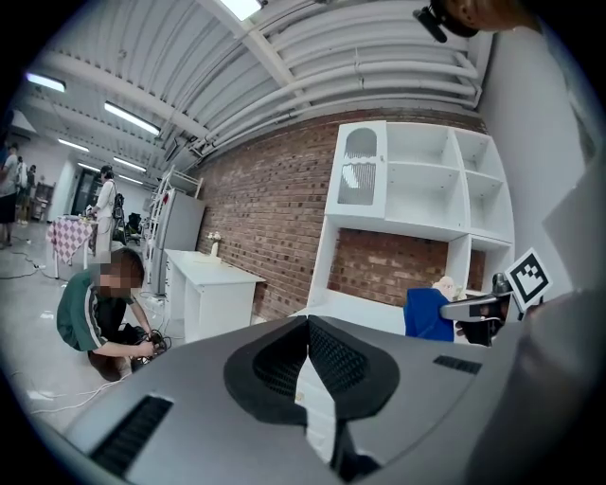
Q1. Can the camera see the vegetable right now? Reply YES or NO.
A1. NO

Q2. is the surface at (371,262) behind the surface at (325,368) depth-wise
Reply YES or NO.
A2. YES

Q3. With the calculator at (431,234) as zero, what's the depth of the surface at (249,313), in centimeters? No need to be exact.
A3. I can't spot any calculator.

